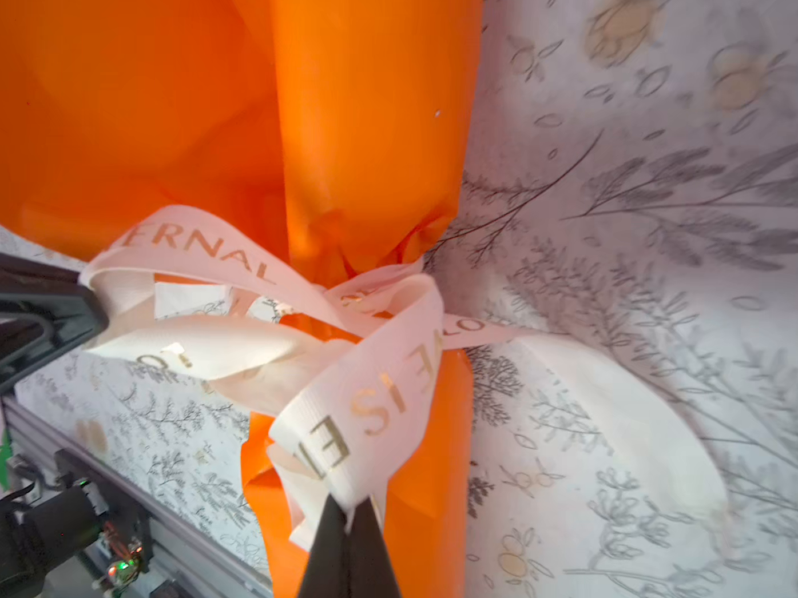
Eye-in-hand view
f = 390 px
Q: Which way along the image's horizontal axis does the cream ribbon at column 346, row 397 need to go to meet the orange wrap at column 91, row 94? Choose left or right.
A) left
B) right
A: A
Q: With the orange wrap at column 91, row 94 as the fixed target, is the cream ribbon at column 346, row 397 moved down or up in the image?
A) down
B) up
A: B
